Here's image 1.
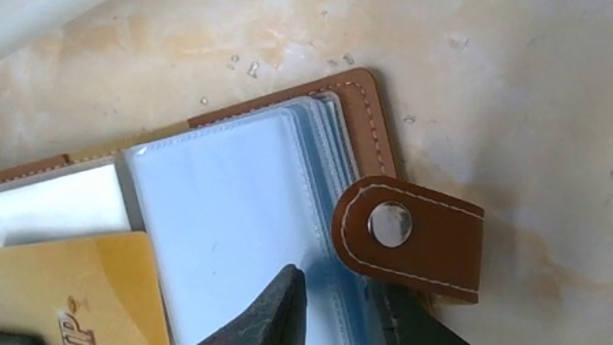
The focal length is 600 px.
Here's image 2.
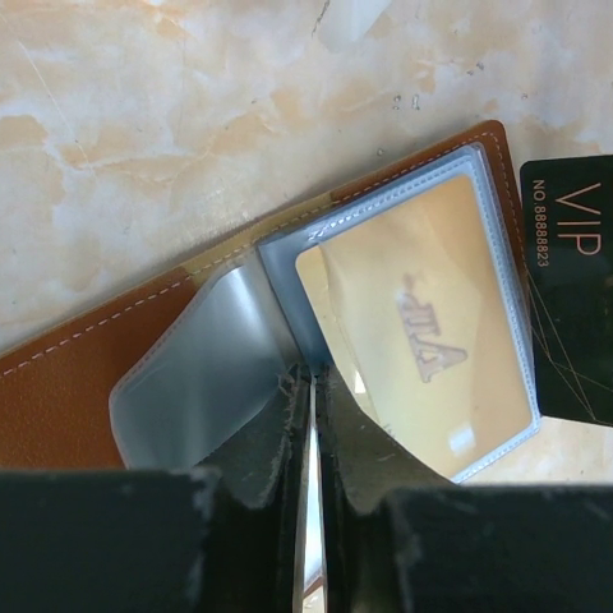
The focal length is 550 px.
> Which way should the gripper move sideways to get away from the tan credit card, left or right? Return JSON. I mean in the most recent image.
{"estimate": "left"}
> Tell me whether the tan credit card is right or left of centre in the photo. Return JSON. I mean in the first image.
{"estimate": "left"}
